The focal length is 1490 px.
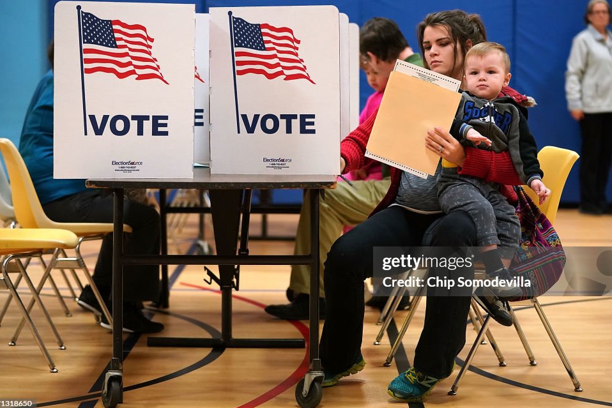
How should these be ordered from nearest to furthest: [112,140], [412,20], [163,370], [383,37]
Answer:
[112,140]
[163,370]
[383,37]
[412,20]

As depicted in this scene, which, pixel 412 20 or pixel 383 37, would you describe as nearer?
pixel 383 37

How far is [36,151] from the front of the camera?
6810 millimetres

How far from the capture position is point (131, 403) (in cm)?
474

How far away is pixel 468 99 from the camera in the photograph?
191 inches

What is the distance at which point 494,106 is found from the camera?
188 inches

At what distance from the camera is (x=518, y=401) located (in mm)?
4868

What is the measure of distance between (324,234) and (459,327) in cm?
229

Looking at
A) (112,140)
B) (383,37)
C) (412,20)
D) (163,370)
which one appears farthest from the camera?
(412,20)

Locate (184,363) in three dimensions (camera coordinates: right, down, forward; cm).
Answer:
(-46, 61, 564)

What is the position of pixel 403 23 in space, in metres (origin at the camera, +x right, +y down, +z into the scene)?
(0.98, -1.81, 14.90)

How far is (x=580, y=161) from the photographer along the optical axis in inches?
584

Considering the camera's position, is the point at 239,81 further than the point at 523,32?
No

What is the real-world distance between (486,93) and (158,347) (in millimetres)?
1940

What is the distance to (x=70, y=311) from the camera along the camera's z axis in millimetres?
7125

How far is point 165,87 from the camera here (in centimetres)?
455

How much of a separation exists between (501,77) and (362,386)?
1.17m

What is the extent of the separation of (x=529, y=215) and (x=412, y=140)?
0.60 meters

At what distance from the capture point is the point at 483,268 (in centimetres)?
471

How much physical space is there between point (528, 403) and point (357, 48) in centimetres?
225

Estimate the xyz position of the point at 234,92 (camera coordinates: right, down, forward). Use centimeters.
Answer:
(-22, -35, 465)

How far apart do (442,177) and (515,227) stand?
0.36 metres

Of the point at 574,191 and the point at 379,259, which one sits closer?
the point at 379,259
